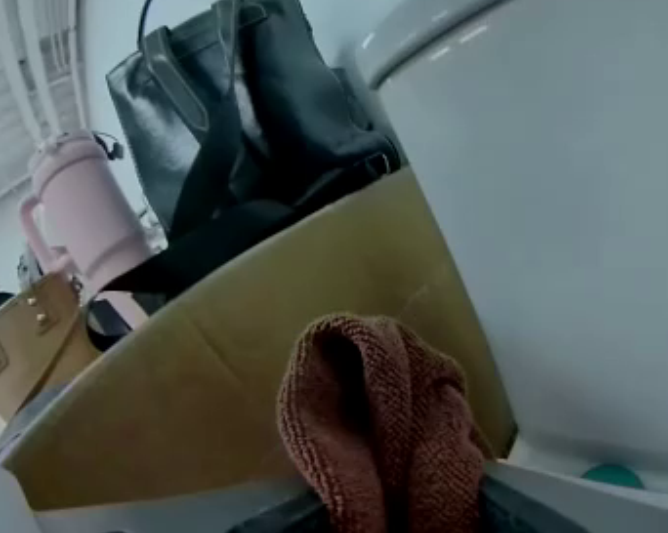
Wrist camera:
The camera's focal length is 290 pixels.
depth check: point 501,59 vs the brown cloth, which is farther point 501,59
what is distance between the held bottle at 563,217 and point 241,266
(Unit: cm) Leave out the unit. not in view
